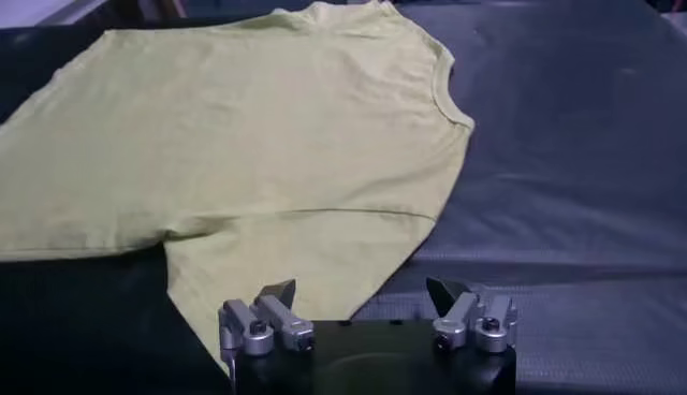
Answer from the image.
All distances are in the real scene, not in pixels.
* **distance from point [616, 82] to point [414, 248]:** 13.1 inches
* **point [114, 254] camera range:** 11.7 inches
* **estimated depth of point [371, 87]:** 17.0 inches
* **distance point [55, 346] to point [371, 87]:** 15.3 inches
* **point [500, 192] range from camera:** 12.1 inches
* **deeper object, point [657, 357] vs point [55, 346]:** point [55, 346]
